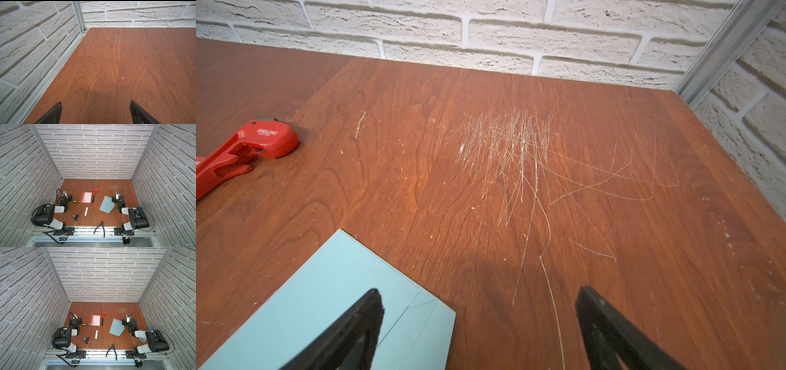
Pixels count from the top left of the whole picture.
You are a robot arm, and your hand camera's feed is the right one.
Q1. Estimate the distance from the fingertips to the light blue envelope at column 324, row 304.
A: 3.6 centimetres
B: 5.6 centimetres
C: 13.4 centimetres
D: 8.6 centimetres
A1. C: 13.4 centimetres

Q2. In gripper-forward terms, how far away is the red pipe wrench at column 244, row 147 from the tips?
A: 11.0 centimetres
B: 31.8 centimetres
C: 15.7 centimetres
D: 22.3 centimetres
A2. C: 15.7 centimetres

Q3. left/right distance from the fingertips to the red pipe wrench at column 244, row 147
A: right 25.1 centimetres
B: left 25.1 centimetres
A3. B: left 25.1 centimetres

